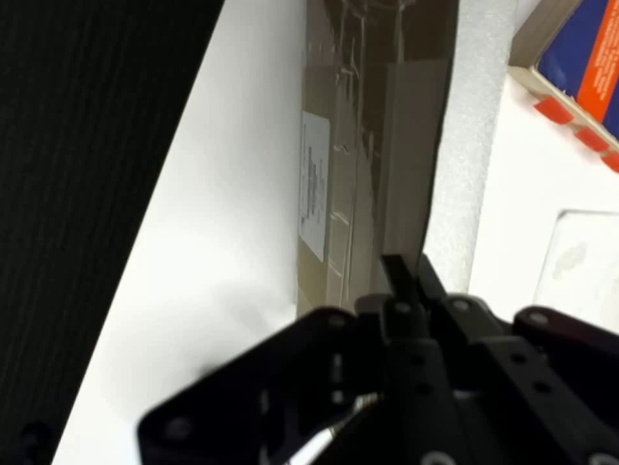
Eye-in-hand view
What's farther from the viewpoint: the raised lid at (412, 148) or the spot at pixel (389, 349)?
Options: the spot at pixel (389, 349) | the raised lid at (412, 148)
the raised lid at (412, 148)

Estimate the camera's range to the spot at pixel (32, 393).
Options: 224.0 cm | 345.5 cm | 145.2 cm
145.2 cm

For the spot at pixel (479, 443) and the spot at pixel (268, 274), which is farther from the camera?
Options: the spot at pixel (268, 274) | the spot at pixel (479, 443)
the spot at pixel (268, 274)

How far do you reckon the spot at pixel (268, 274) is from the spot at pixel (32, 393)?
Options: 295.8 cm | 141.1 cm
141.1 cm

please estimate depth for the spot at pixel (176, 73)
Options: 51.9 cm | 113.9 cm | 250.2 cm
113.9 cm

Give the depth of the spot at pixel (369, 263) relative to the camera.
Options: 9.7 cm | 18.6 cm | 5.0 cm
18.6 cm

